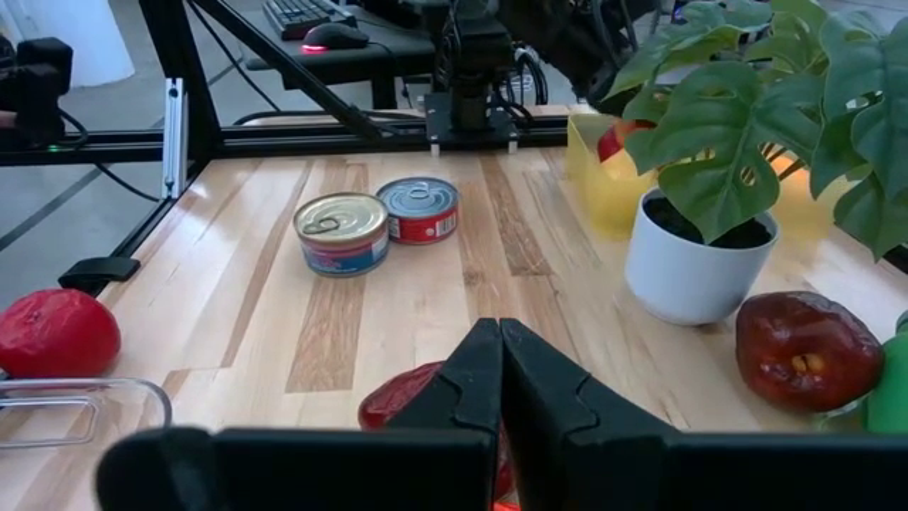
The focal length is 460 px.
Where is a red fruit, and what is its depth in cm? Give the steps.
Location: (58, 327)
Edges: (60, 290), (60, 376)
Span in the image = 376 - 290 = 86 px
Real span ≈ 5.8 cm
Depth = focal length × real span / span in the image = 460 × 5.8 / 86 = 31.0 cm
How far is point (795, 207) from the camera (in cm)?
46.1
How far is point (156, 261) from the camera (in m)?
0.44
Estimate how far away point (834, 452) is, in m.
0.03
